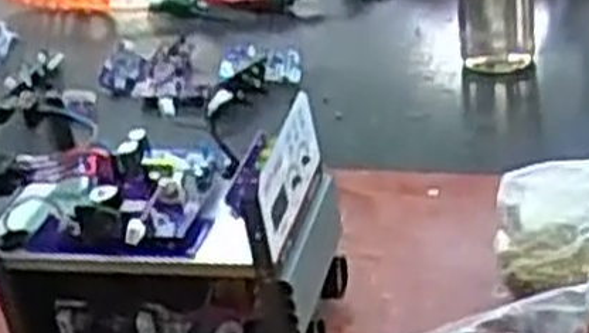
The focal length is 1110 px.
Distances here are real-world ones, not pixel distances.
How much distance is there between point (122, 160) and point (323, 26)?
34.99 inches

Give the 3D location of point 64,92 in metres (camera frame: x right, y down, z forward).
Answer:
(-0.288, -0.092, 1.428)

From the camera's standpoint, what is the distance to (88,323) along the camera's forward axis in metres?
0.866

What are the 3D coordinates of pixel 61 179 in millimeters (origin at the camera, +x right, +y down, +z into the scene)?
(-175, 10, 855)

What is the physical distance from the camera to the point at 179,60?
57.03 inches

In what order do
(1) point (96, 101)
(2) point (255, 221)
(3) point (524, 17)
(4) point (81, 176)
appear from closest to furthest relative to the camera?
(2) point (255, 221), (4) point (81, 176), (1) point (96, 101), (3) point (524, 17)

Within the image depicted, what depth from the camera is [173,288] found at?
83.8 cm

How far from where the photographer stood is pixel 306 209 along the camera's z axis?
867 millimetres

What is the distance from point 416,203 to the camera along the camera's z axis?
1.080 m

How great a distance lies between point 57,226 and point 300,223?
7.09 inches

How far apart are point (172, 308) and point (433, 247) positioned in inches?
10.73

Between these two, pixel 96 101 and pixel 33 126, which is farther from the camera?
pixel 96 101

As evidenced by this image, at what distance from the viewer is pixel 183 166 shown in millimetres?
872

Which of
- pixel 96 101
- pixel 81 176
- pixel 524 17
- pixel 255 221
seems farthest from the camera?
pixel 524 17

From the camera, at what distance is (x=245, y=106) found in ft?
4.627

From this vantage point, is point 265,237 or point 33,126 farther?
point 33,126

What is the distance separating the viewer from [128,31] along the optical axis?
5.535 feet

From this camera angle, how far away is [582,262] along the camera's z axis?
2.818 ft

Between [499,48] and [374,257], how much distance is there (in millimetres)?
628

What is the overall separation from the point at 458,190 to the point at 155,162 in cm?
34.1

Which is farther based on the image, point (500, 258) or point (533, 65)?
point (533, 65)

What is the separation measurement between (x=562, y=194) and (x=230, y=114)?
62.1cm

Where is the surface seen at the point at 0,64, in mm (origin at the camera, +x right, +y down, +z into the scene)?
(-390, -135, 1525)
